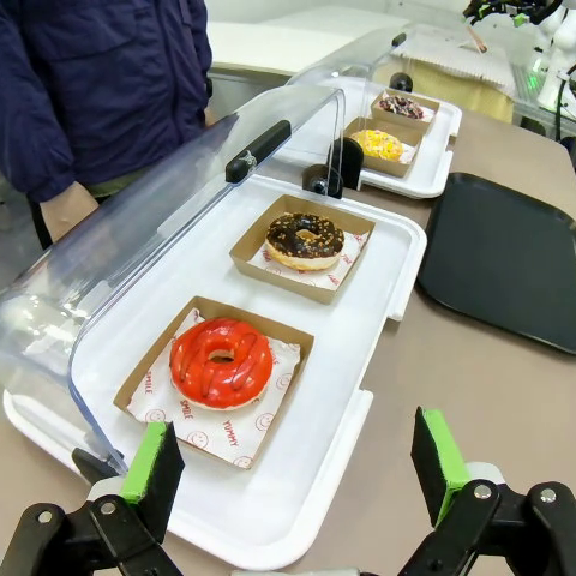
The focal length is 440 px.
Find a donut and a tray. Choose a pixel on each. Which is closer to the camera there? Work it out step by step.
Donut: at (221, 359), depth ≈ 38.6 cm
Tray: at (507, 261), depth ≈ 53.9 cm
Comparison: 38.6 < 53.9
Closer: donut
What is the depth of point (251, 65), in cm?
111.6
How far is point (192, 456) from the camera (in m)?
0.349
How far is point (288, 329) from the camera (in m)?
0.413
